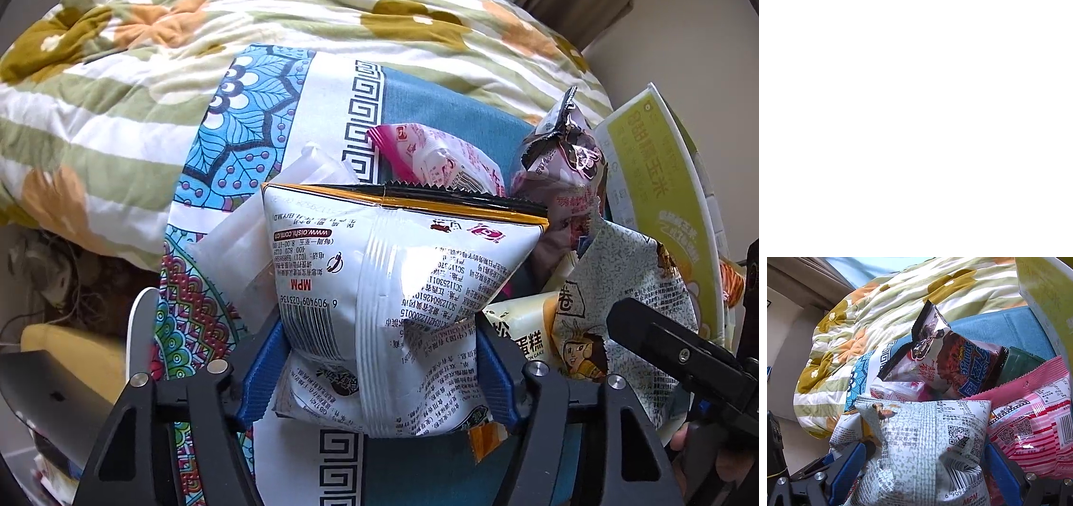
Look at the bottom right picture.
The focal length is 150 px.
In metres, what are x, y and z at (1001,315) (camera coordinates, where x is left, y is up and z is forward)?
(-0.133, 0.113, 0.212)

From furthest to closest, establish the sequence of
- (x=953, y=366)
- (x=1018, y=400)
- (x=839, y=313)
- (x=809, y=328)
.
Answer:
(x=809, y=328) > (x=839, y=313) > (x=953, y=366) > (x=1018, y=400)

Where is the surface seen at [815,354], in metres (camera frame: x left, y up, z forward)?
(0.688, 0.200, 0.839)

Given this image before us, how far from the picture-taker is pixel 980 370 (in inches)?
5.97

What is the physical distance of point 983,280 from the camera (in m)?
0.472

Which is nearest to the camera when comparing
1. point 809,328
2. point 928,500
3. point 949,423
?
point 928,500

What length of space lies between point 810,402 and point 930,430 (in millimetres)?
901

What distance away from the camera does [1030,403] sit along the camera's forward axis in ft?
0.333

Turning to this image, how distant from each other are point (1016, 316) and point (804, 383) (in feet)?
3.424

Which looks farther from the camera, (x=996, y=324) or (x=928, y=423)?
(x=996, y=324)

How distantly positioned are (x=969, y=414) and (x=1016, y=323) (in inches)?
7.53

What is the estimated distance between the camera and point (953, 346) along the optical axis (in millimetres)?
141

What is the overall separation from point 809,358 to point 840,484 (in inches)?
42.91

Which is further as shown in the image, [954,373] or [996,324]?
[996,324]

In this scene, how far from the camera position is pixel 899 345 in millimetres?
303

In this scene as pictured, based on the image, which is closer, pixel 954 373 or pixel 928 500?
pixel 928 500

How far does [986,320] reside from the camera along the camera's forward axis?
22.5 centimetres

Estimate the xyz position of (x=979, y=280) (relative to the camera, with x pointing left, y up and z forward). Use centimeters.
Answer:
(-22.9, 41.8, 48.9)

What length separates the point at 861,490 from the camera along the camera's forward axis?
8.2cm

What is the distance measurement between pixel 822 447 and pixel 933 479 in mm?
1262

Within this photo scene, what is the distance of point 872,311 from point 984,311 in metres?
0.662

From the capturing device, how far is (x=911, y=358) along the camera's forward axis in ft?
0.509

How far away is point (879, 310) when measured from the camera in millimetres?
802
